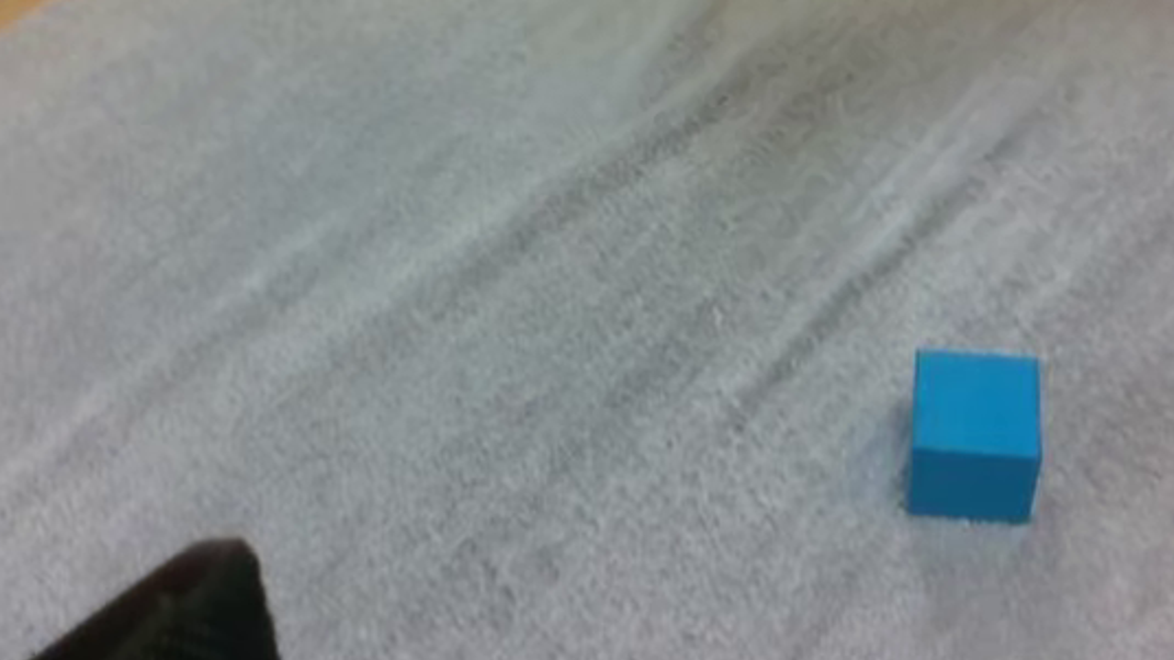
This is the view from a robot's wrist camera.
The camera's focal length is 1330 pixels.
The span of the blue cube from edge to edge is 3.8 cm.
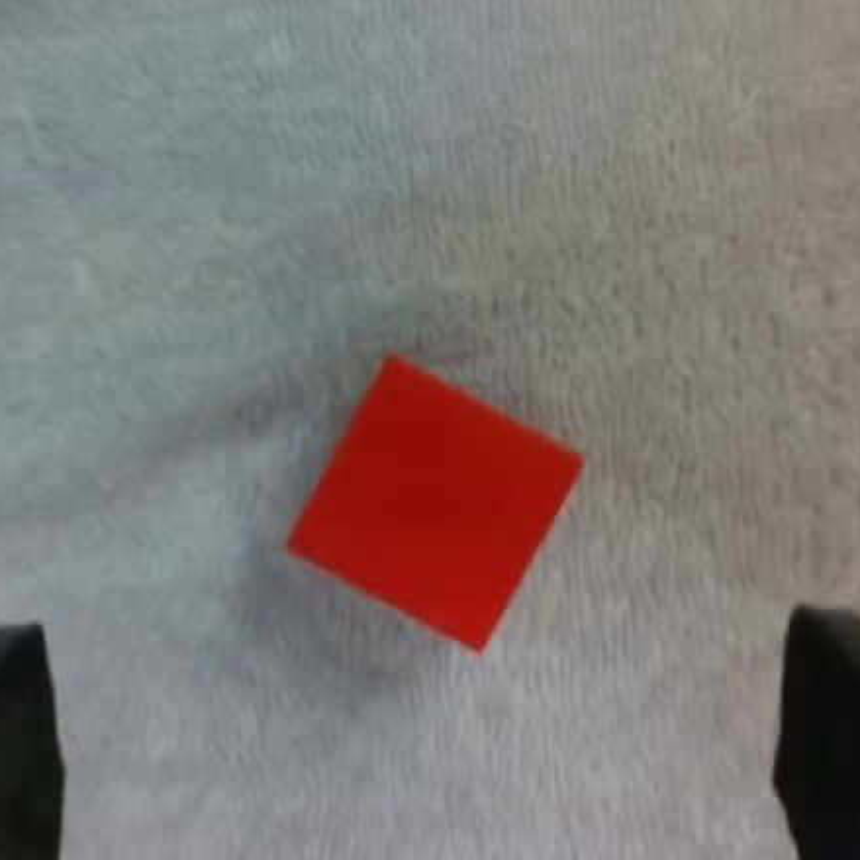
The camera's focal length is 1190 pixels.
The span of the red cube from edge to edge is 3.7 cm.
